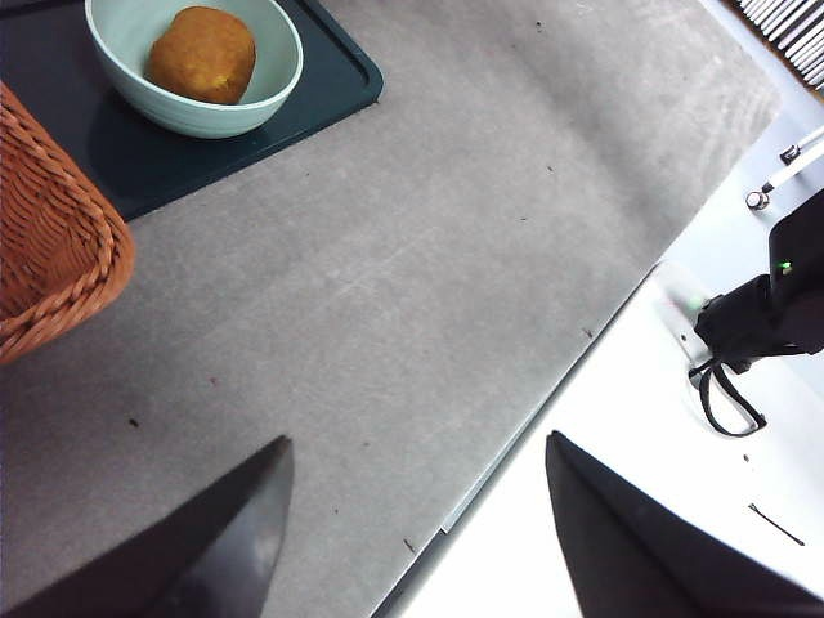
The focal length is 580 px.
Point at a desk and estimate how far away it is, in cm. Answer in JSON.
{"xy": [388, 258], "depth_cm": 40.5}
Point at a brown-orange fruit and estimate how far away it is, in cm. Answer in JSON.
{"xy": [201, 54], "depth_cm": 35.0}
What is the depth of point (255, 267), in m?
0.359
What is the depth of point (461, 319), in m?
0.409
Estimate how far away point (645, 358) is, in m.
0.470
